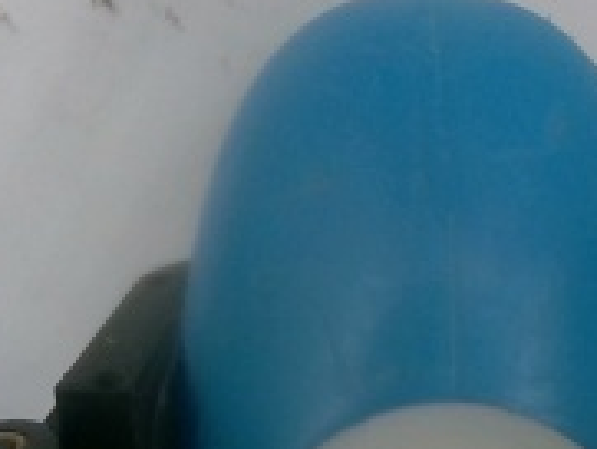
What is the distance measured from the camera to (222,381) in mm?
78

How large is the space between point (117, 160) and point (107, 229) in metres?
0.03

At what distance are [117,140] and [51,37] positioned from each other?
0.138 feet

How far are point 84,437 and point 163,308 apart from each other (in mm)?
23

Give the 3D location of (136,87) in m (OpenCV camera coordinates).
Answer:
(-0.058, -0.049, 0.266)

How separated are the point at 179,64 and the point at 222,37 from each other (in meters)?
0.02

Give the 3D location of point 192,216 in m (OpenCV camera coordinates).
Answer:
(-0.039, -0.003, 0.274)

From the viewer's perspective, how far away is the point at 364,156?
7.9 centimetres

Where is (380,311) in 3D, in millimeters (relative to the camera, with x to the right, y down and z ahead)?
(8, 9, 72)

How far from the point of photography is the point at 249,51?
26.0 centimetres

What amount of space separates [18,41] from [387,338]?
23.7 cm

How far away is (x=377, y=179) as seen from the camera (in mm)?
78

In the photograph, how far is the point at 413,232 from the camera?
0.07 meters

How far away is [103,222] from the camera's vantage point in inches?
10.94

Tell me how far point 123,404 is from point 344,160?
0.114 ft

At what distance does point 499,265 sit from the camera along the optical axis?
7.3cm

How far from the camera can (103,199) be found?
27.6cm

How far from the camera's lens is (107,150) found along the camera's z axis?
272 mm
